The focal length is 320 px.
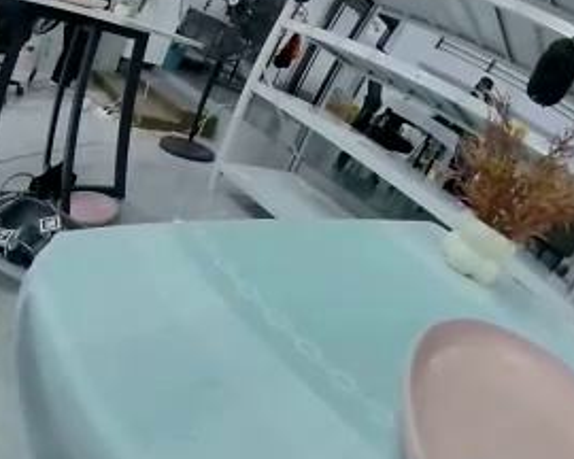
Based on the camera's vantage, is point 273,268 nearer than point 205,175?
Yes

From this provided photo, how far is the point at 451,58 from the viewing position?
586.8 centimetres

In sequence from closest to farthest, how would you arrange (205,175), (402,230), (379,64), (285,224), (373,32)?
(285,224)
(402,230)
(379,64)
(205,175)
(373,32)

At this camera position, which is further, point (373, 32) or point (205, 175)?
point (373, 32)

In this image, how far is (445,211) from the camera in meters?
1.098

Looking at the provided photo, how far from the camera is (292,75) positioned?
232.88 inches

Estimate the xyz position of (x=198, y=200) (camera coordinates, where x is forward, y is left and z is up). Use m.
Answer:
(1.943, 0.490, 0.163)

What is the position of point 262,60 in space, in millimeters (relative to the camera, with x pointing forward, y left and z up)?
(1754, 173, 882)

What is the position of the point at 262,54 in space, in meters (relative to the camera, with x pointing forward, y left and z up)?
(1.749, 0.177, 0.916)

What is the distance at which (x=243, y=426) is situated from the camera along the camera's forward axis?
127 millimetres

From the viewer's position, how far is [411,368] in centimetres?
13.5

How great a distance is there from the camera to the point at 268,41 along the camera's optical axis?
5.635 ft

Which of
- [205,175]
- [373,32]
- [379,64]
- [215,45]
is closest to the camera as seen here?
[379,64]

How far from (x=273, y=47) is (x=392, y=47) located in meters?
6.188

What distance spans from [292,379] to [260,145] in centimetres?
260.0

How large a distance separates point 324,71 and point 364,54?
5.648 metres

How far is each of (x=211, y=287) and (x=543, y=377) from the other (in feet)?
0.857

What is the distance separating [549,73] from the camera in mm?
777

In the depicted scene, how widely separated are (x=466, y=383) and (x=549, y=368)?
0.320ft

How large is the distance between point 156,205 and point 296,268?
5.401 ft

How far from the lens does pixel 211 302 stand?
0.191m

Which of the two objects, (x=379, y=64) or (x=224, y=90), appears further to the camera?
(x=224, y=90)

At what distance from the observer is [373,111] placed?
2.646 metres
